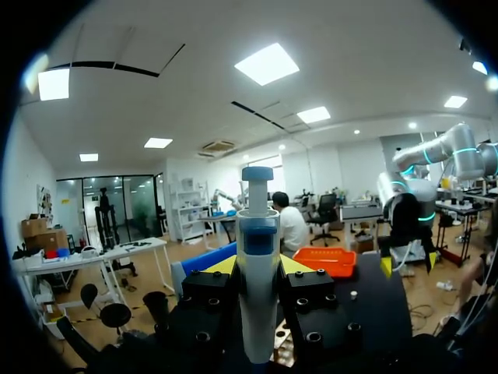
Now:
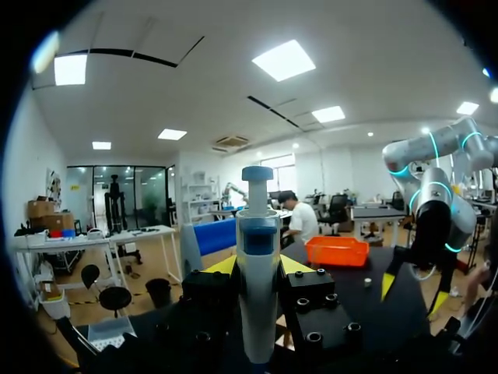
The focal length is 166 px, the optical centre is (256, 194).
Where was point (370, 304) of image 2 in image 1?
[356, 317]
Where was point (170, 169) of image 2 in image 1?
[159, 176]
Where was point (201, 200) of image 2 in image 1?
[191, 207]
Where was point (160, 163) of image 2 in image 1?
[148, 171]
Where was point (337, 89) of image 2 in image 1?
[321, 90]
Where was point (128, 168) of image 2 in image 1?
[117, 178]
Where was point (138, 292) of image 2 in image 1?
[136, 306]
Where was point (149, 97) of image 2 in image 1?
[133, 108]
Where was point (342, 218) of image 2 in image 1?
[332, 218]
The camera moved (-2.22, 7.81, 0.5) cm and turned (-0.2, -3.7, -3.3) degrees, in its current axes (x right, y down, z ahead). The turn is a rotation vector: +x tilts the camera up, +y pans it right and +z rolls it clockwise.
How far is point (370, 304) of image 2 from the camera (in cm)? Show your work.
In image 1: (356, 317)
Lens distortion: too large to triangulate
Estimated depth ≈ 30.6 cm
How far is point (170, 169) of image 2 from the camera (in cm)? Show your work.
In image 1: (159, 176)
Lens distortion: too large to triangulate
Estimated depth ≈ 559.1 cm
